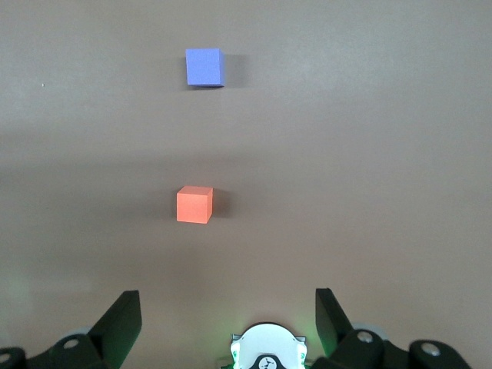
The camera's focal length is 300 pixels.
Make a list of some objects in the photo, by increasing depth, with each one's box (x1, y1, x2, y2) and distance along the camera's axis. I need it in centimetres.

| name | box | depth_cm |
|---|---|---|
| blue cube | [186, 48, 225, 87] | 52.5 |
| orange cube | [177, 186, 213, 224] | 59.8 |

